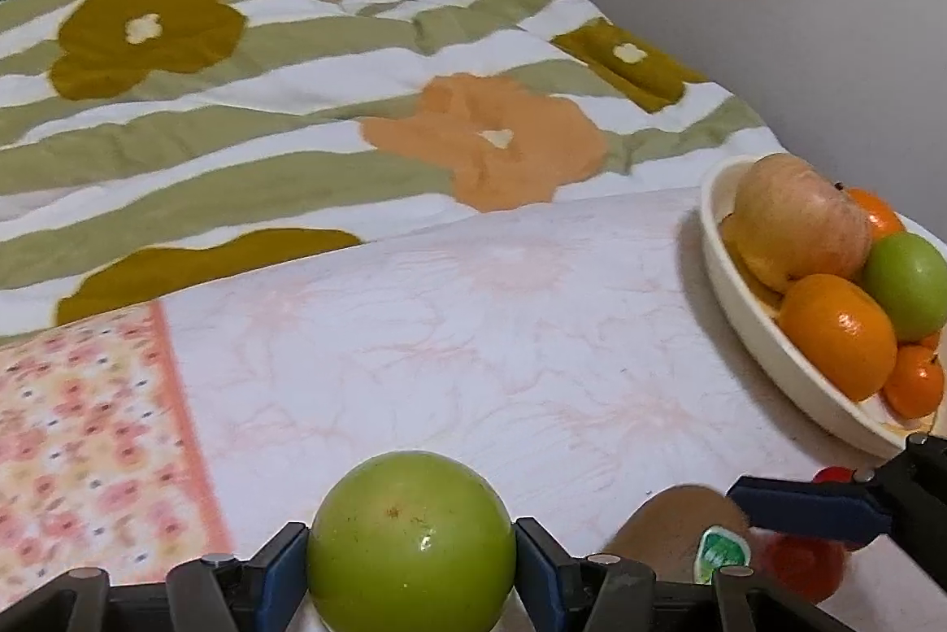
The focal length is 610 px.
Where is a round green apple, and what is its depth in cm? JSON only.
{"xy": [411, 553], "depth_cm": 12.8}
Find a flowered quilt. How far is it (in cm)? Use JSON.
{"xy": [14, 168], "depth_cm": 47.9}
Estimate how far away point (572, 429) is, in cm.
20.8
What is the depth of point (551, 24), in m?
0.816
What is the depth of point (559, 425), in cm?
20.8
